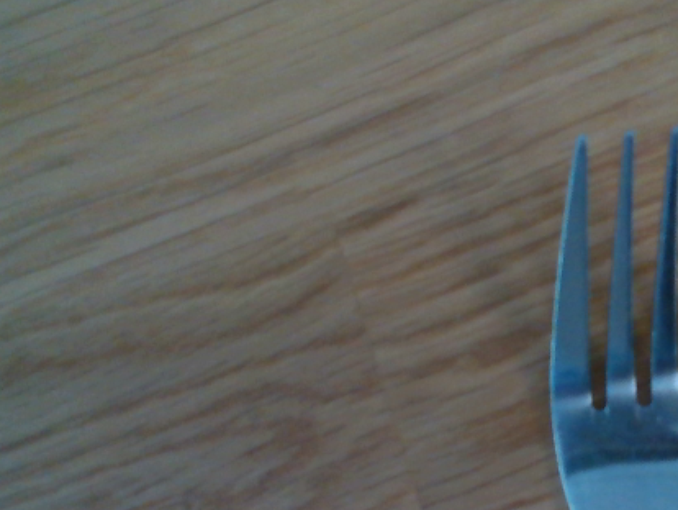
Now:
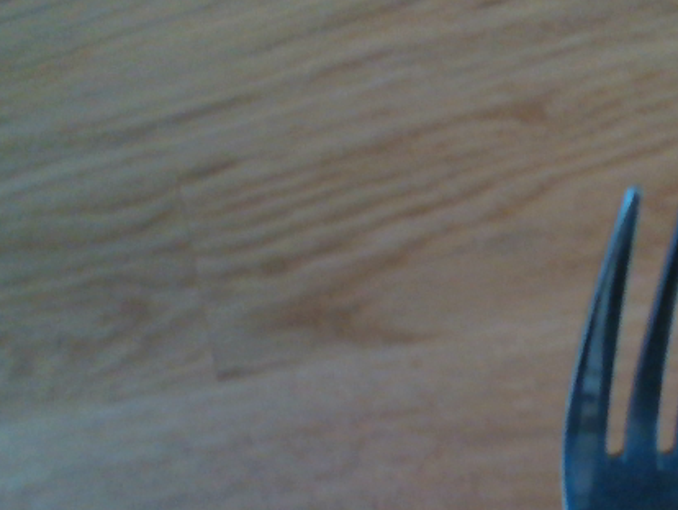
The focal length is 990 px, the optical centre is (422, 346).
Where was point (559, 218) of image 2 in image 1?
out of view
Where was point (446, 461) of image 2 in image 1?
out of view
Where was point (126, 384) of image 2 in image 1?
out of view
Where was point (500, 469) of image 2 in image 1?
out of view
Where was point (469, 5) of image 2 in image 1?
out of view
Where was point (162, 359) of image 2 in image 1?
out of view
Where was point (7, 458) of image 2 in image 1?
out of view
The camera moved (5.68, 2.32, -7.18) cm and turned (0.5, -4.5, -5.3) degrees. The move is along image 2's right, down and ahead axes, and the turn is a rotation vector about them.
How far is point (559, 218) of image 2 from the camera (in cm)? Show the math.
Same point in image 1: out of view, so can't triangulate
Depth ≈ 22.1 cm
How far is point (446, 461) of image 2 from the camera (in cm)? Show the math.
Same point in image 1: out of view, so can't triangulate
Depth ≈ 22.0 cm
